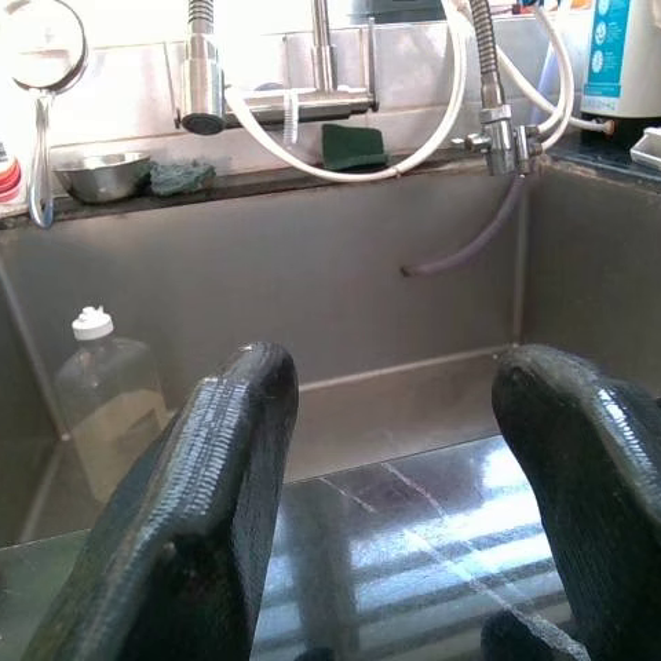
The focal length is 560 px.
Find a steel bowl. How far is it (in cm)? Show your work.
Location: (94, 179)
Edges: (61, 183), (148, 174)
Size in pixels = √((148 − 61)² + (183 − 174)²) = 87 px
True size ≈ 7.2 cm
Depth = focal length × true size ÷ size in pixels = 560 × 7.2 ÷ 87 = 46.3 cm
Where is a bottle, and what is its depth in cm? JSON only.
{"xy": [106, 386], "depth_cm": 44.1}
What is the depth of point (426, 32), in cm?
55.3
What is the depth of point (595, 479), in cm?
6.9
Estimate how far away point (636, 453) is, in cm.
6.3
